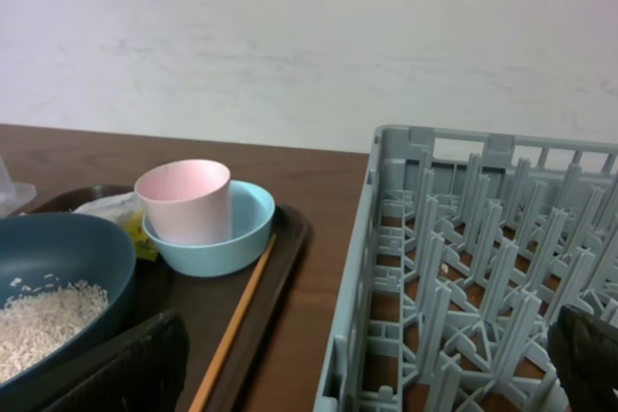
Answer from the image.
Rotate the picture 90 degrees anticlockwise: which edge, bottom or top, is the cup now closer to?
bottom
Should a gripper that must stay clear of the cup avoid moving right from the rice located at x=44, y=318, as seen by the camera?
yes
